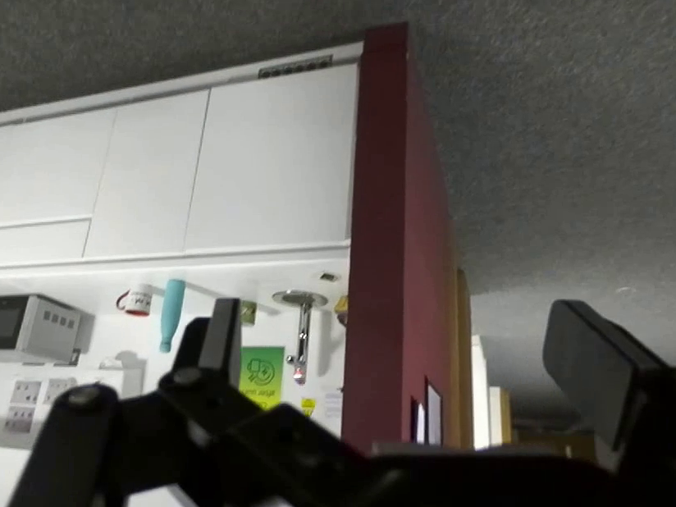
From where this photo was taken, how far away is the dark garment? Can't see any dark garment
